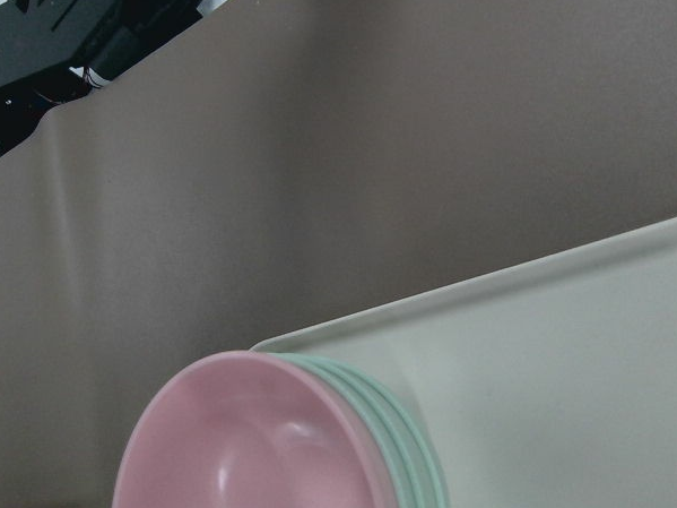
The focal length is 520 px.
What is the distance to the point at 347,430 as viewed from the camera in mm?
187

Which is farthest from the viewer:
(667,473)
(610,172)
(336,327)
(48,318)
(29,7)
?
(29,7)

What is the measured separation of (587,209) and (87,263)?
378 millimetres

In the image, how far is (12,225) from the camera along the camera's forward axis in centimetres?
50.2

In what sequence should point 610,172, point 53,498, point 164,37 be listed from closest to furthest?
point 610,172, point 53,498, point 164,37

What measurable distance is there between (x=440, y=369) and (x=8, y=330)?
403mm

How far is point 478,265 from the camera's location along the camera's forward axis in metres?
0.279

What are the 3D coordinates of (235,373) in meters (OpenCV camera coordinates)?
(-0.043, 0.050, 0.218)

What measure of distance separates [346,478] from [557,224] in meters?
0.160

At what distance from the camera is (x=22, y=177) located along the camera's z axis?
1.682 ft

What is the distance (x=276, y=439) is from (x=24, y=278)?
351 mm

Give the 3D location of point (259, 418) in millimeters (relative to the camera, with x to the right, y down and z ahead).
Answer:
(-36, 75, 239)

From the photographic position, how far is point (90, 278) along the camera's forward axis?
43.0 cm

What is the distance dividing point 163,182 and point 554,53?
11.45 inches

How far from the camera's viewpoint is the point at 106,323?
16.10 inches

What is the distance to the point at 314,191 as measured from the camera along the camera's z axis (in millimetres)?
340

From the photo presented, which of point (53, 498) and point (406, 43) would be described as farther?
point (53, 498)

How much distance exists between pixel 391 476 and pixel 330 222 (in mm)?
175

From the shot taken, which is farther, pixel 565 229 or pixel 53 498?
pixel 53 498

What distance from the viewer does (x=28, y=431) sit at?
0.428 metres

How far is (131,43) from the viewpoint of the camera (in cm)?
47.0

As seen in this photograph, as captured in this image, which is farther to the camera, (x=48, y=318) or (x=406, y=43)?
(x=48, y=318)

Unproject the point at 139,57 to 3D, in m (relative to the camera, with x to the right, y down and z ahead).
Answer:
(-0.184, -0.182, 0.478)
